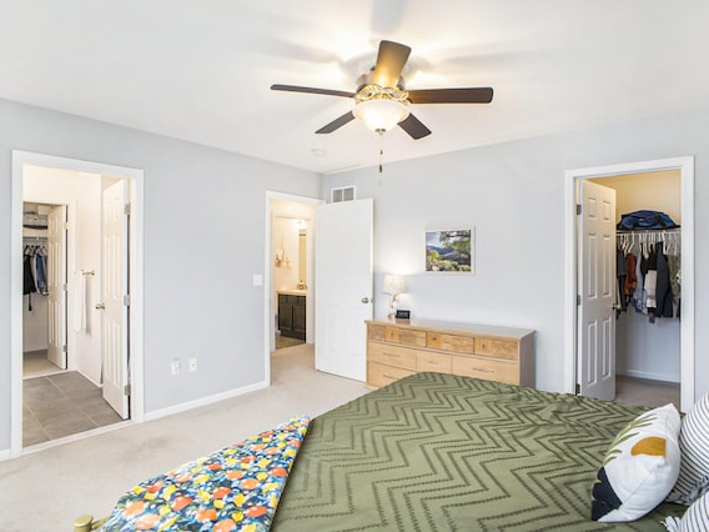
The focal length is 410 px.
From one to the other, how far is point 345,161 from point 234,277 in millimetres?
1754

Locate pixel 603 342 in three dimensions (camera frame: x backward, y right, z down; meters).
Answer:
(-3.88, 2.38, 0.73)

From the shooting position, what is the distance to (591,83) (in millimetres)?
2576

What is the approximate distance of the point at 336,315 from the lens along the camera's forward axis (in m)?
4.97

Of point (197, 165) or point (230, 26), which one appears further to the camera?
point (197, 165)

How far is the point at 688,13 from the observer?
6.07 feet

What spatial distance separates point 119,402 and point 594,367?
169 inches

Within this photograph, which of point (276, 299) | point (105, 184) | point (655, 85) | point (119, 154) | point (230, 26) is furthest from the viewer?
point (276, 299)

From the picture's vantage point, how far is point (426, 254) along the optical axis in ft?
14.4

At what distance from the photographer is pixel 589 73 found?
8.02 ft

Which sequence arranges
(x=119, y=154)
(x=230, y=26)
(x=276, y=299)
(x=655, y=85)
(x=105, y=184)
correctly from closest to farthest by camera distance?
(x=230, y=26)
(x=655, y=85)
(x=119, y=154)
(x=105, y=184)
(x=276, y=299)

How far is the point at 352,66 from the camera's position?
94.6 inches

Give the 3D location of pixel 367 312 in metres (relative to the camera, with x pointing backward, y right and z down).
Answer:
(-4.71, 0.15, 0.53)

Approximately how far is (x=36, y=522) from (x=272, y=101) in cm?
281

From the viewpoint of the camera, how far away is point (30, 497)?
243cm

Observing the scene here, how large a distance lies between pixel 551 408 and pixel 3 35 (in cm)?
327

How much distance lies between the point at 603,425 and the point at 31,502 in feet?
9.94

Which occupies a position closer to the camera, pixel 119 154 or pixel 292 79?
pixel 292 79

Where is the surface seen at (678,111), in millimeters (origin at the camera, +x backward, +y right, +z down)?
(-2991, 2402, -1143)

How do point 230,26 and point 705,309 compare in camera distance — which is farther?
point 705,309

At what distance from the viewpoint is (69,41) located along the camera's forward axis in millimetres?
2174

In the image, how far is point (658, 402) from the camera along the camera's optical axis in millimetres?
3797

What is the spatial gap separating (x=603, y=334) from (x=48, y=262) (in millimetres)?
6985
